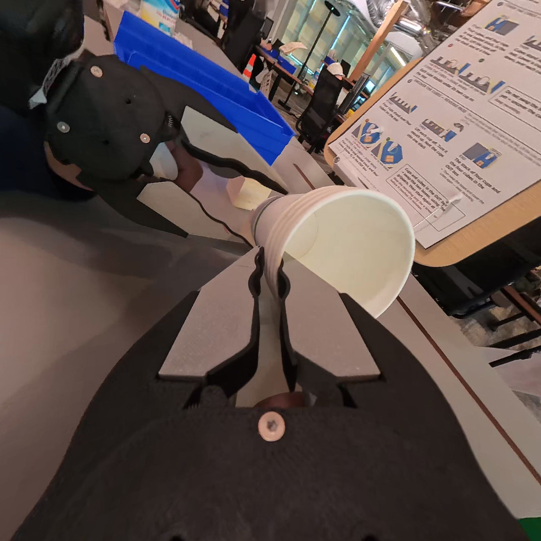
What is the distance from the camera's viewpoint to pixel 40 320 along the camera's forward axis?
15.8 centimetres

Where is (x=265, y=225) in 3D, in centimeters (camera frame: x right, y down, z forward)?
(-0.4, -3.0, 15.2)

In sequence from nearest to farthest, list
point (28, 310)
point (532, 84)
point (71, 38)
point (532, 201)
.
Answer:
point (71, 38)
point (28, 310)
point (532, 201)
point (532, 84)

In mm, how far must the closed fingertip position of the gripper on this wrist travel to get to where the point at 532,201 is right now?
378

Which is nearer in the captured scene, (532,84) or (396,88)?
(532,84)

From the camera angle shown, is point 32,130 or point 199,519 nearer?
point 199,519

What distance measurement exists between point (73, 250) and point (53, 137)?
9.9cm

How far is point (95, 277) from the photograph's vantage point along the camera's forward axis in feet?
0.64

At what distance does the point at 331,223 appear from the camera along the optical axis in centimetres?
16.0

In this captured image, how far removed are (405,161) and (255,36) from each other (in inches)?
83.02

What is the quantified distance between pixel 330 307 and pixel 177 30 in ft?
5.03

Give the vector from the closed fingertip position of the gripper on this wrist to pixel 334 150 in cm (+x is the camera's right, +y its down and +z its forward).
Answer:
(13.0, -22.8, 30.5)

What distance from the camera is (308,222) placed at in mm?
165

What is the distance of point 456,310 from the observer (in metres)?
1.60

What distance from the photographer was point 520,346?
106.82 inches

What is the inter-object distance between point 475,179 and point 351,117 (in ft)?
0.84

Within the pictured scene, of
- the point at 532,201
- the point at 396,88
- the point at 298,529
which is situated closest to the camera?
the point at 298,529

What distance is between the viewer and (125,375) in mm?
64

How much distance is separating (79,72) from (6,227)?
0.453 feet

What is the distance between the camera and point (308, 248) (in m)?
0.18

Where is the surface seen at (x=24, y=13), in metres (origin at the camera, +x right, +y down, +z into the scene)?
(-0.075, -0.078, 0.069)

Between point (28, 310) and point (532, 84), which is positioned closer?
point (28, 310)

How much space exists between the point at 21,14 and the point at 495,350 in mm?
2479

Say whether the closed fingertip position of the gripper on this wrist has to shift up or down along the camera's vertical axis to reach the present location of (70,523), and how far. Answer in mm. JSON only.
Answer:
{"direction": "down", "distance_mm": 56}

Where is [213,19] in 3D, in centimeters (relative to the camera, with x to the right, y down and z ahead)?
(-101.7, -450.0, 406.6)

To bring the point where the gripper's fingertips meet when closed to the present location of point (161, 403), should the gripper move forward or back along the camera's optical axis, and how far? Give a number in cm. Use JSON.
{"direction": "back", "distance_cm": 9.5}

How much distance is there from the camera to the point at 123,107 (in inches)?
5.68
